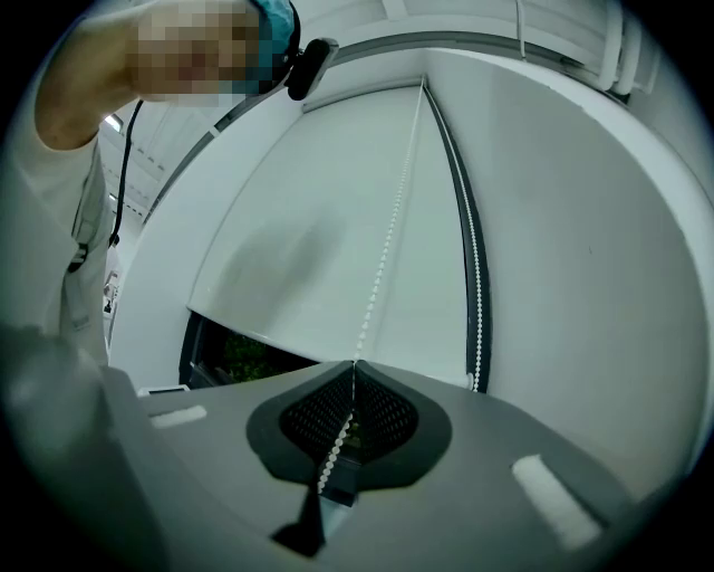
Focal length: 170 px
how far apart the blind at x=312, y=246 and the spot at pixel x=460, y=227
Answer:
27.3 centimeters
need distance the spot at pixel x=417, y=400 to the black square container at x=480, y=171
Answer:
I'd need a view that shows the black square container, and this one doesn't.
